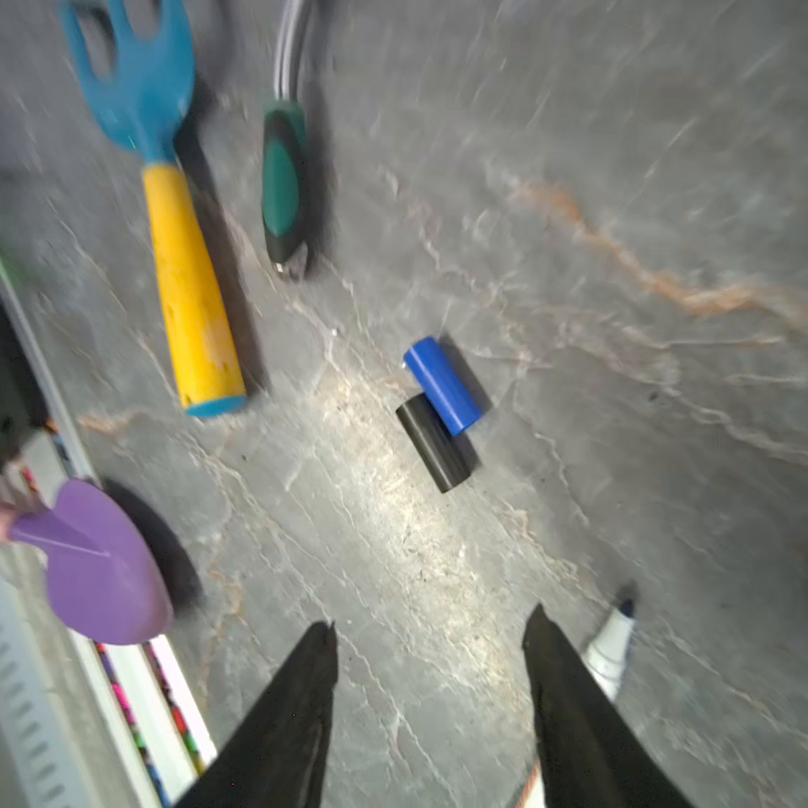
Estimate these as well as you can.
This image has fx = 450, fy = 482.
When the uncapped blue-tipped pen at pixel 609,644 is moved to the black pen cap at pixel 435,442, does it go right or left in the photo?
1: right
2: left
2: left
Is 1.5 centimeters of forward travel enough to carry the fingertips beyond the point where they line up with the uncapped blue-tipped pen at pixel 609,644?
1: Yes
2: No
2: No
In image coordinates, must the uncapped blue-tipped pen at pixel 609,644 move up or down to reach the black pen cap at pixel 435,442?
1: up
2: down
1: up
